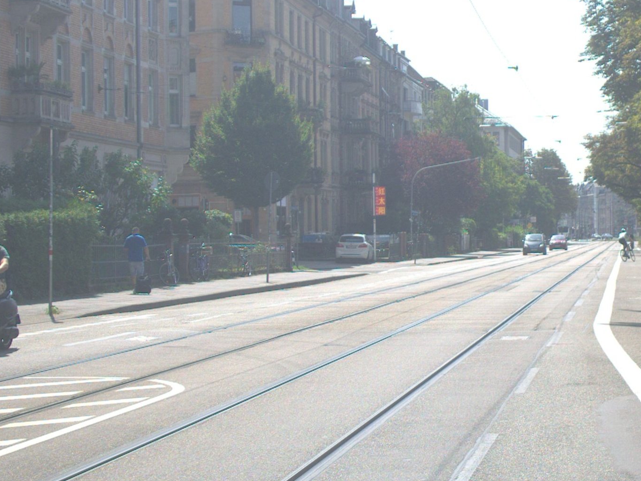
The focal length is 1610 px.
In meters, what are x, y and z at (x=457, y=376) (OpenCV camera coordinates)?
(1.43, 1.41, 16.69)

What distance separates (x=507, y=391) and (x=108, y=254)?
85.1ft

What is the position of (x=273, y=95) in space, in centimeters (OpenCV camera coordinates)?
(-212, -648, 7266)

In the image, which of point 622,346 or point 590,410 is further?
point 622,346

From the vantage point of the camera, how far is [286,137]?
71.4 m

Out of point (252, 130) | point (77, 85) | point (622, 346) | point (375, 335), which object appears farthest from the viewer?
point (252, 130)

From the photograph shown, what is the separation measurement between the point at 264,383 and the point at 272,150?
54967 mm

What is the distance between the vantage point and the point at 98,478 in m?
10.2

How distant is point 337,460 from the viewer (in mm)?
10975

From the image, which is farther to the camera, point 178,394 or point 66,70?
point 66,70

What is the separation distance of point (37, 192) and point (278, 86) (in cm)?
3092

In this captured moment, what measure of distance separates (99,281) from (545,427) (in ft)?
91.9

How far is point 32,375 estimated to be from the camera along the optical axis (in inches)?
705

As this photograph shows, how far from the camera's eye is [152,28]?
64295mm

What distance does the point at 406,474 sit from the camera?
10113 mm

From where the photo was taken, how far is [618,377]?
53.4 ft

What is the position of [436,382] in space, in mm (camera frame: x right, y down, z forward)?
(1190, 1445, 16457)

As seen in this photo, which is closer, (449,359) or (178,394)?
(178,394)

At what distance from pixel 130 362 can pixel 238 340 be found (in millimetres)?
3617

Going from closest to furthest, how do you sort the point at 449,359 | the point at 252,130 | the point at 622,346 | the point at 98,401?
the point at 98,401
the point at 449,359
the point at 622,346
the point at 252,130

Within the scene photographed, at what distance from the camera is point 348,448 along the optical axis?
1149cm

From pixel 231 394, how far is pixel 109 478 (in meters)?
5.27

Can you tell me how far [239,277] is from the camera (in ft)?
169
